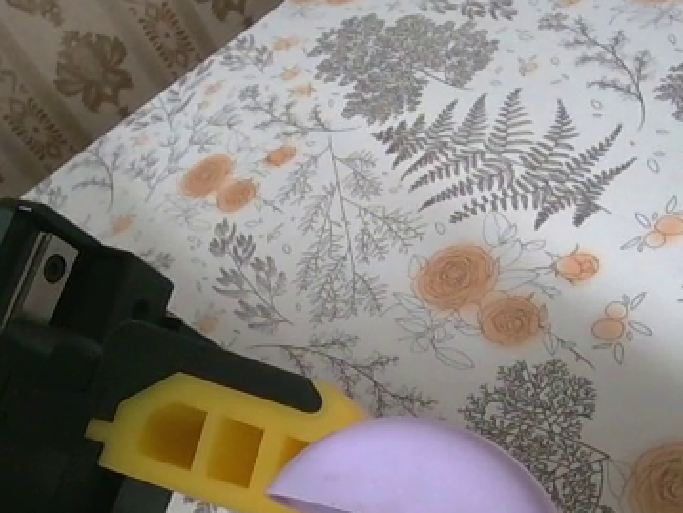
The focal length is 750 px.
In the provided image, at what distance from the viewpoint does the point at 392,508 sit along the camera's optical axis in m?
0.099

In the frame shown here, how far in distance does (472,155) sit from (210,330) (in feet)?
0.568

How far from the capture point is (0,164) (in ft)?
2.132

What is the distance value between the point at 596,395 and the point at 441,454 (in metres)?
0.213

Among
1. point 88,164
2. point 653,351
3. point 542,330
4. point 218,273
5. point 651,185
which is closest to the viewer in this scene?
point 653,351

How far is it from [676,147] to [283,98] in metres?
0.273

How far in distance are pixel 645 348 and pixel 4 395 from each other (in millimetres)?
250

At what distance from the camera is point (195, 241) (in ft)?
1.530

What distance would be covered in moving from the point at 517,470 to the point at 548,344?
22.5 cm

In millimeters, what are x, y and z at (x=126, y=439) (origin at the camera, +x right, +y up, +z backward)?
(-37, -31, -124)

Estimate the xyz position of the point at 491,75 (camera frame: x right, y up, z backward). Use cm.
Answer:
(9.0, 10.8, -46.4)

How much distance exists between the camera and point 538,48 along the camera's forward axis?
464 mm

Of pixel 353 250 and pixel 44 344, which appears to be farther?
pixel 353 250

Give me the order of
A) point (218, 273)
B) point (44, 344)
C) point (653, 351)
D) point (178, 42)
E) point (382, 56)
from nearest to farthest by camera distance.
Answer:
1. point (44, 344)
2. point (653, 351)
3. point (218, 273)
4. point (382, 56)
5. point (178, 42)

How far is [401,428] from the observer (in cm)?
10.6

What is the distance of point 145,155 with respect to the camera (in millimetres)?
561

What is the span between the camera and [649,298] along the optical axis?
31.5 centimetres

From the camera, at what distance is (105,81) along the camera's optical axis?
0.668 m

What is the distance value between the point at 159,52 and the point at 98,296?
56.5 cm

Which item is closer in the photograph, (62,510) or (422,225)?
(62,510)

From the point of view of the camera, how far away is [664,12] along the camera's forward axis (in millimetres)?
440

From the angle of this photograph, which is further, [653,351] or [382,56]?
[382,56]

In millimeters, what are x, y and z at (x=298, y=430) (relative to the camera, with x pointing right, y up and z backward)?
(-7, -30, -125)
